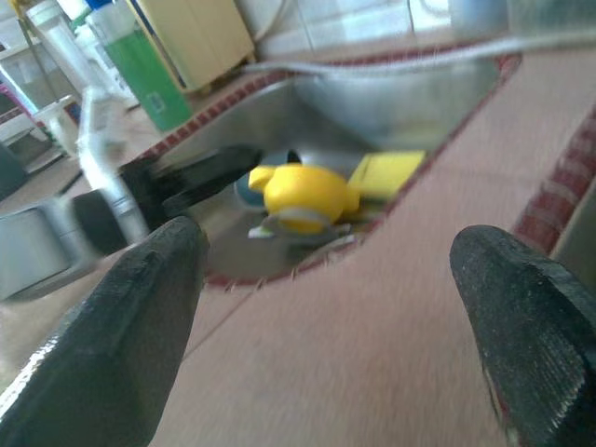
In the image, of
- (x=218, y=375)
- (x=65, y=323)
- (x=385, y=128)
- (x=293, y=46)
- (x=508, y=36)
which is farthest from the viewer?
(x=293, y=46)

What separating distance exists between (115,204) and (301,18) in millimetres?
469

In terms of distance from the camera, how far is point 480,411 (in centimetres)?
11.7

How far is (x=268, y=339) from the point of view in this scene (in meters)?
0.174

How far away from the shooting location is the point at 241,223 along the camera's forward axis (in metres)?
0.561

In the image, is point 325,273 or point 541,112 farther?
point 541,112

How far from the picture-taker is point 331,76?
0.489 metres

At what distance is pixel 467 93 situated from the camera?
0.360 m

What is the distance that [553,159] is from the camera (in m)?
0.190

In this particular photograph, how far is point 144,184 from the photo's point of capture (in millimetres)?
254

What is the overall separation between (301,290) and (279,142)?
442 mm

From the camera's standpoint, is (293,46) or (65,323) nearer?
(65,323)

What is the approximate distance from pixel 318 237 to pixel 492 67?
0.254 meters

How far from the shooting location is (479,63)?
1.099ft

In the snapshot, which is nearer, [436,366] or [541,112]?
[436,366]

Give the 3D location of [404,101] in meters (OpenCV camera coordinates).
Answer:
(0.128, -0.133, 0.429)

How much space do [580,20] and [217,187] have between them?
28.3cm

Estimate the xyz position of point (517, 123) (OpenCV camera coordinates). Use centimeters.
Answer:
(13.8, -5.7, 22.7)

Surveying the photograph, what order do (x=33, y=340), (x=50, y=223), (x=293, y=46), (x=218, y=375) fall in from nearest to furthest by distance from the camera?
(x=218, y=375) < (x=50, y=223) < (x=33, y=340) < (x=293, y=46)

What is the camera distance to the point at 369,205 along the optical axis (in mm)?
475

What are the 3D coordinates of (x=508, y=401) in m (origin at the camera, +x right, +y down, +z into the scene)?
(0.043, 0.037, 0.074)

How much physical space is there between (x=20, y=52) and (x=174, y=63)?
1.351ft
